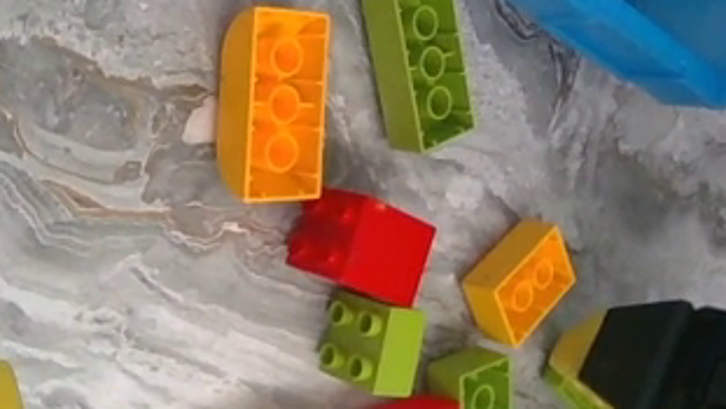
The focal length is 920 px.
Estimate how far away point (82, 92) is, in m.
0.283
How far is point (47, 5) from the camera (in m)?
0.275
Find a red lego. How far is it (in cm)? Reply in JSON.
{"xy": [355, 241], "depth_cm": 31.8}
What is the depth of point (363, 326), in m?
0.335
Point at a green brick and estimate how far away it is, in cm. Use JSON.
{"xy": [412, 22], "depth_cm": 34.7}
